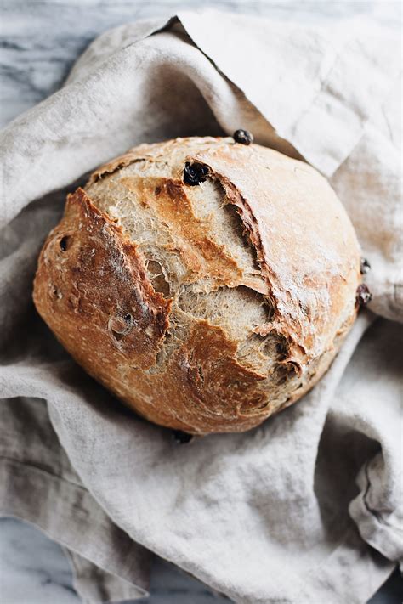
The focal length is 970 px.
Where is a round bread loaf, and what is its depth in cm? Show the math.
Pixel: (202, 280)
Edge pixels: (36, 278), (358, 283)
Span in the image = √((358 − 36)² + (283 − 278)²) = 322 px
Actual span ≈ 20.5 cm
Depth = focal length × actual span ÷ span in the image = 970 × 20.5 ÷ 322 = 61.8 cm
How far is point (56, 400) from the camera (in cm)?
66.5
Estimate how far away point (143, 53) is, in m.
0.659
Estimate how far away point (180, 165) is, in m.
0.624
